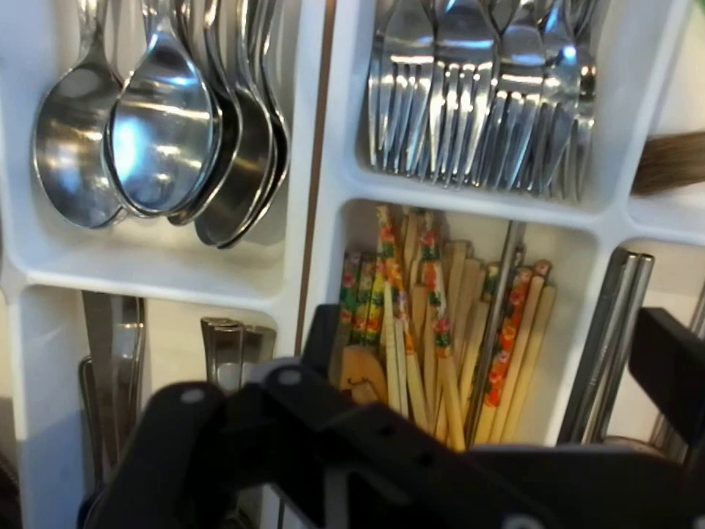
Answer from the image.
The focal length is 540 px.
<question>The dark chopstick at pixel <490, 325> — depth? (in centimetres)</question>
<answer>about 26.8 cm</answer>
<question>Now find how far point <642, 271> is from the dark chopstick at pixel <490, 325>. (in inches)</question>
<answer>about 3.2 in</answer>
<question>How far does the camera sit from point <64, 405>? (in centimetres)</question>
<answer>about 29.0 cm</answer>
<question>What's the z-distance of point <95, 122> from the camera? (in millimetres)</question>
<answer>about 230 mm</answer>
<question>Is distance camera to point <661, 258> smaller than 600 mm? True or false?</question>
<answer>true</answer>
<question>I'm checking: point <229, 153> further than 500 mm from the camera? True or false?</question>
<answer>false</answer>
